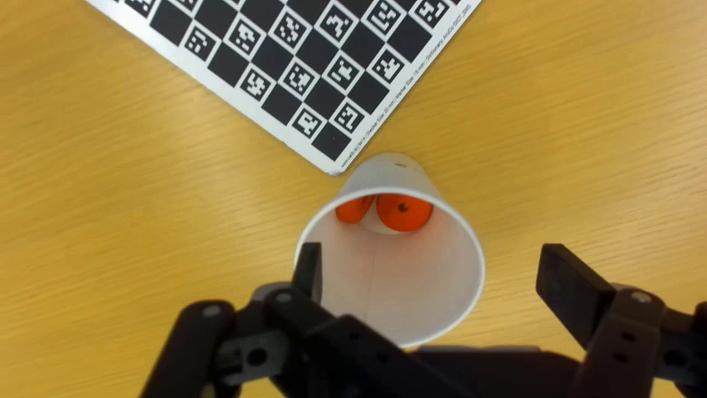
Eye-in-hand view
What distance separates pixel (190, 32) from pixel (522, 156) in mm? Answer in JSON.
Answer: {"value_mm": 227}
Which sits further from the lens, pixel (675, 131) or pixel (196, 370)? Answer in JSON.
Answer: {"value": "pixel (675, 131)"}
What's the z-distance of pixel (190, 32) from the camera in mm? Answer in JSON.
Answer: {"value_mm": 248}
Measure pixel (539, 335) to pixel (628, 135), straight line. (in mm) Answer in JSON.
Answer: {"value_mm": 168}
